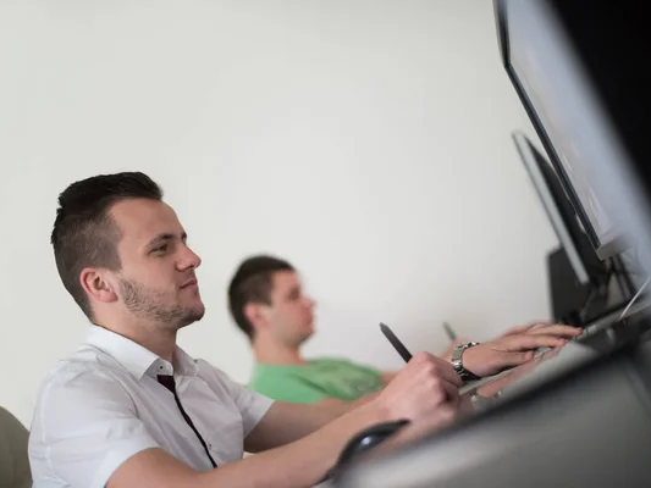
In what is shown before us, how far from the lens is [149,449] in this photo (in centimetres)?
78

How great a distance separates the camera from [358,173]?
246 cm

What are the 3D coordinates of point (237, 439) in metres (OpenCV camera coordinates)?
(-0.14, 0.30, 1.13)

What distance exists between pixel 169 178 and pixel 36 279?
516 mm

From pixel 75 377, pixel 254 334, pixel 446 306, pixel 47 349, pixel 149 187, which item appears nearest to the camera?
pixel 75 377

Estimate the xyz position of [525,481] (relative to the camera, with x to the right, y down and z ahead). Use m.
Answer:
(0.11, 0.13, 0.41)

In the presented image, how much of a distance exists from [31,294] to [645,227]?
163 cm

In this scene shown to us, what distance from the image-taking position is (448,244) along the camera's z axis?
2.52 metres

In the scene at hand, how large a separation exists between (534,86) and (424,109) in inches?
73.8

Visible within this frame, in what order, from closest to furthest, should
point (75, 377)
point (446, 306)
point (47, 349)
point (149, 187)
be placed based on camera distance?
point (75, 377) < point (149, 187) < point (47, 349) < point (446, 306)

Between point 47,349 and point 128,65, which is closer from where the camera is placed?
point 47,349

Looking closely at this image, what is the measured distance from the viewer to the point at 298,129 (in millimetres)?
2422

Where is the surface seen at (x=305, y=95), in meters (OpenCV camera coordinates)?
(-0.07, -0.50, 2.45)

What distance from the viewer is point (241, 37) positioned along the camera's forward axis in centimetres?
239

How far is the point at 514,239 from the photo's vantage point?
2586mm

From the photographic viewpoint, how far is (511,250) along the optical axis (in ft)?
8.47

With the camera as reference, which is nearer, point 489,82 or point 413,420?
point 413,420

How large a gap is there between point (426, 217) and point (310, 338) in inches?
23.6

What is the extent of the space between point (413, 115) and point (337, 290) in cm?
69

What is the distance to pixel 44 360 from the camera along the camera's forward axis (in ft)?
5.75

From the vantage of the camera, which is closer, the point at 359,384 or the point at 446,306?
the point at 359,384

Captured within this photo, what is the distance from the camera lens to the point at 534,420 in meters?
0.40

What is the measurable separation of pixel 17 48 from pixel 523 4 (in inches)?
69.6
